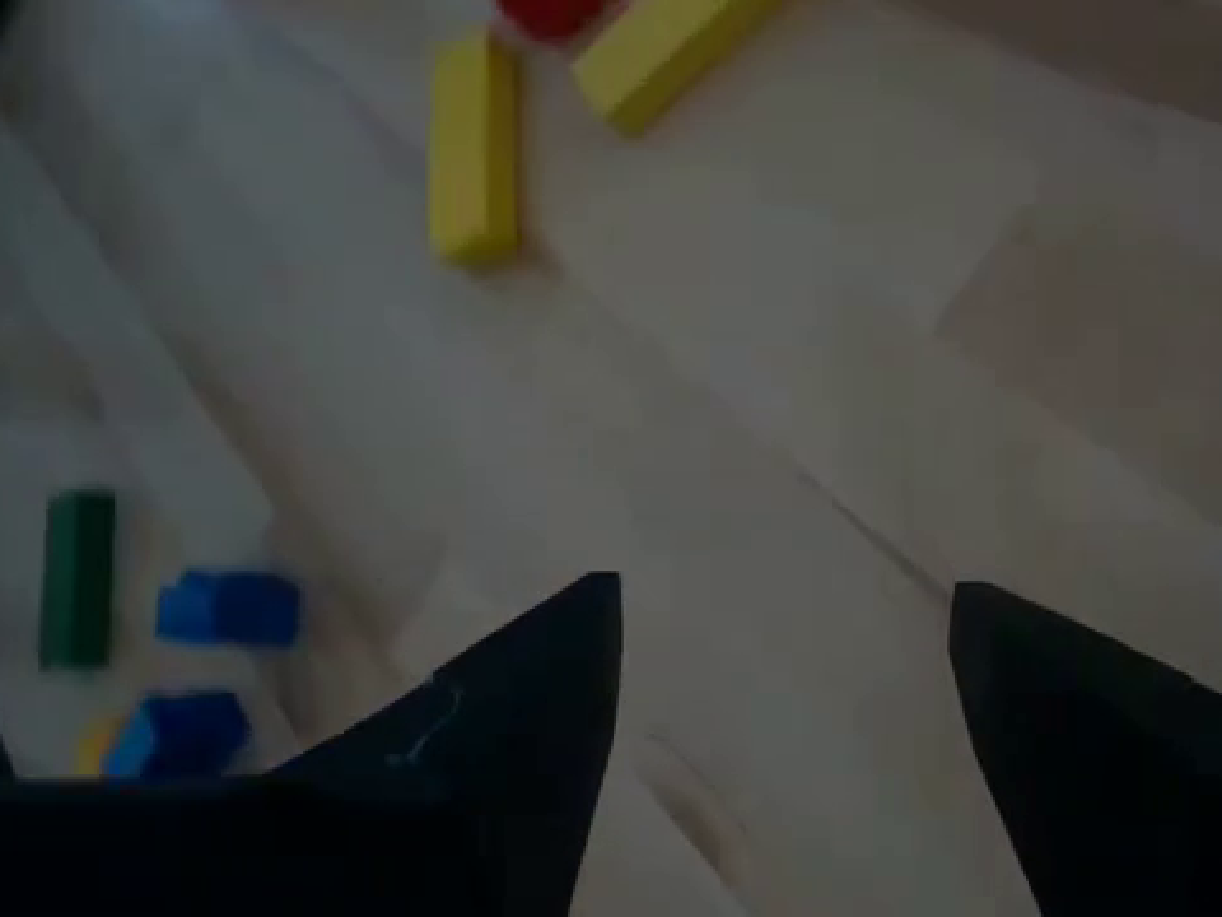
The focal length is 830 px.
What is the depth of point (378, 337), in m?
0.29
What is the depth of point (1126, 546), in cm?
17.4
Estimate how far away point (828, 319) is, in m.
0.21
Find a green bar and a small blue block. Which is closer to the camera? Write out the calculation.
Green bar: pixel (80, 536), depth ≈ 34.4 cm
Small blue block: pixel (182, 739), depth ≈ 27.7 cm
Compare the depths: 27.7 < 34.4
Closer: small blue block
